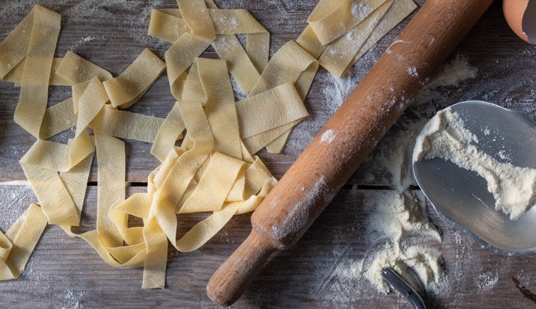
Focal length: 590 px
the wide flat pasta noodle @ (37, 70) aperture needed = 0.021 meters
